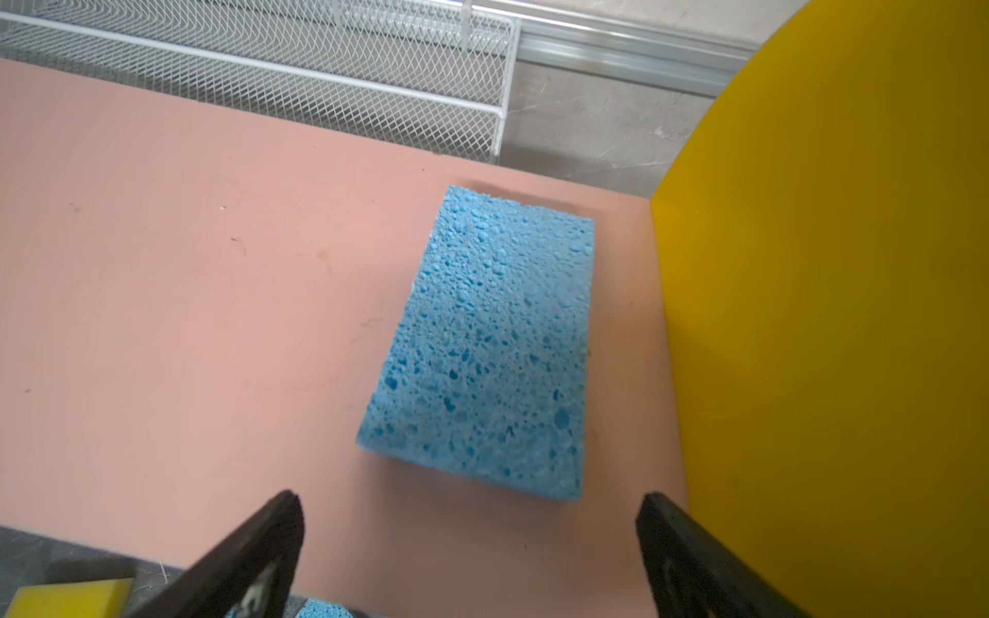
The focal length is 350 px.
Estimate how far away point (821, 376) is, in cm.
8.9
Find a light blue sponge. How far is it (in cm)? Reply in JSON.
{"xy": [475, 408], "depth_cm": 12.2}
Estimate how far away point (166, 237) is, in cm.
15.9
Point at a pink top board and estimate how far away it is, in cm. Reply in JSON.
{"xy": [214, 239], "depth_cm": 16.1}
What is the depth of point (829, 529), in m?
0.08
